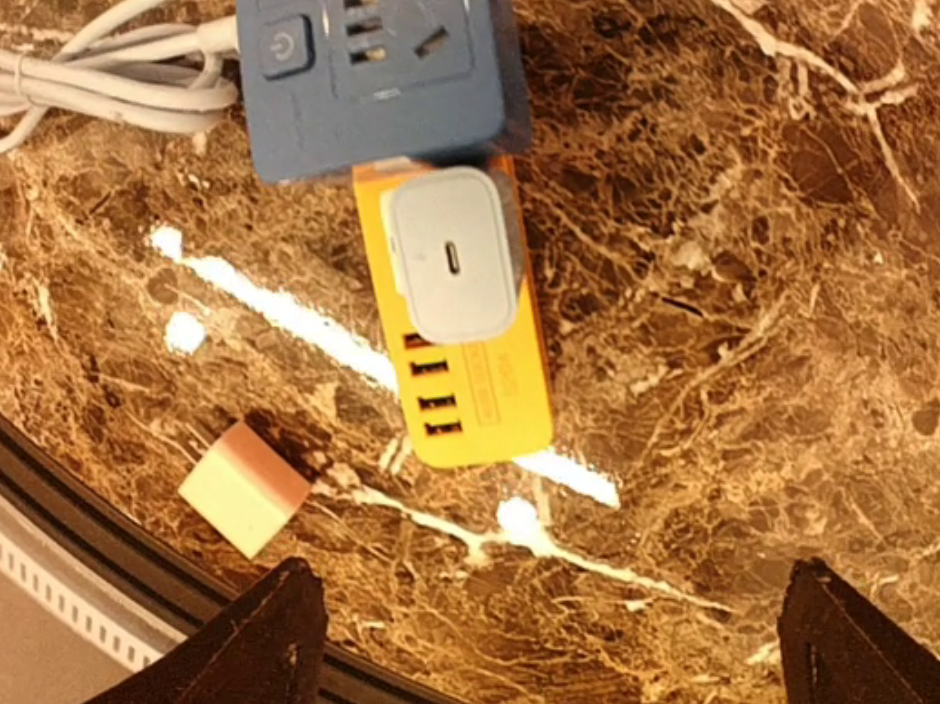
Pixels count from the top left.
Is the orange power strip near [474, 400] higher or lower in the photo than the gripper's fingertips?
Higher

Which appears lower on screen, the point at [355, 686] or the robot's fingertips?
The point at [355, 686]

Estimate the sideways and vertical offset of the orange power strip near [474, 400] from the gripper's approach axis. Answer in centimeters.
Left 2.6 cm, down 3.3 cm

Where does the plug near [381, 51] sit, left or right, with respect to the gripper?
Left

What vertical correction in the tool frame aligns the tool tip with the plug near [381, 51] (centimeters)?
Up 7.9 cm

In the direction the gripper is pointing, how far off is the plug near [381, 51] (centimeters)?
7.0 cm

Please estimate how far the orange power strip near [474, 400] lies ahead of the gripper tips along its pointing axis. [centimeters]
10.2 cm

